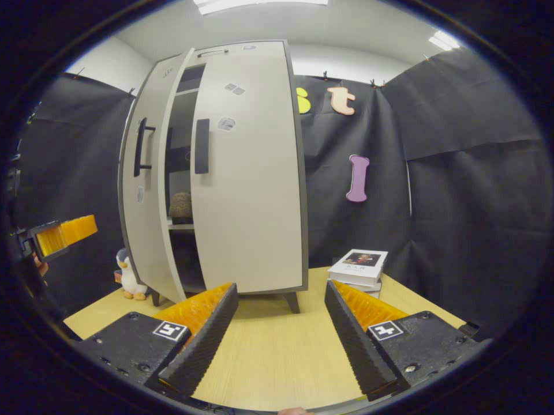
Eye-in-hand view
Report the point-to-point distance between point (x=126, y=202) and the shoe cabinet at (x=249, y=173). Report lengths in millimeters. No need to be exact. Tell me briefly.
Looks like 351 mm.
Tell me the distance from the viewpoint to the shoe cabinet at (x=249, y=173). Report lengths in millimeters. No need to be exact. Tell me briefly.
About 402 mm.
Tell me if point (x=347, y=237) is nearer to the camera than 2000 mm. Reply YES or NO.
YES.
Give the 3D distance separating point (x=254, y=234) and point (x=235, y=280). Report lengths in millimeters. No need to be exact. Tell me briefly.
Approximately 144 mm.
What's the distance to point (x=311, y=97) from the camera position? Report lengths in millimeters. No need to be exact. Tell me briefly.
Looks like 932 mm.
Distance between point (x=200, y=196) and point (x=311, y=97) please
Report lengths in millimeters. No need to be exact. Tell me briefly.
Around 993 mm.
